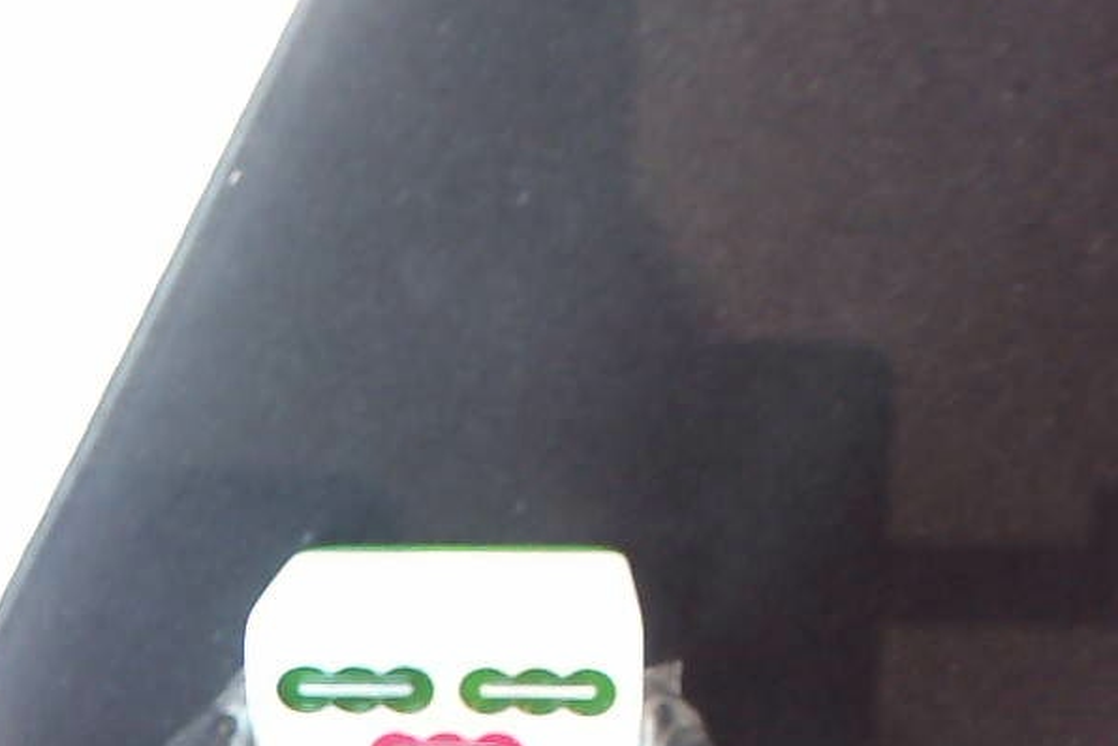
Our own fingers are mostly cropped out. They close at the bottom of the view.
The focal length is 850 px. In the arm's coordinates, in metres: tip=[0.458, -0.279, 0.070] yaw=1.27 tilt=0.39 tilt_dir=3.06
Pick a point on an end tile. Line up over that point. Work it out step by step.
End tile: pixel (446, 711)
Spot straight below the gripper: (449, 717)
Error right in the picture ≈ 0.000 m
Error up in the picture ≈ 0.002 m
Picture right, in the arm's axes = (cos(yaw), sin(yaw)) = (cos(1.27), sin(1.27)) = (0.296, 0.955)
Picture up, in the arm's axes = (-sin(yaw), cos(yaw)) = (-0.955, 0.296)
Move = error right * picture right + error up * picture up = 0.000 * (0.296, 0.955) + 0.002 * (-0.955, 0.296) = (-0.002, 0.001) m
New position = tip + move = (0.458, -0.279) + (-0.002, 0.001) = (0.456, -0.278) m
Distance to move = sqrt((-0.002)^2 + 0.001^2) = 0.002 m
Already lined up (within 0.02 m)? 0.002 < 0.02, so yes
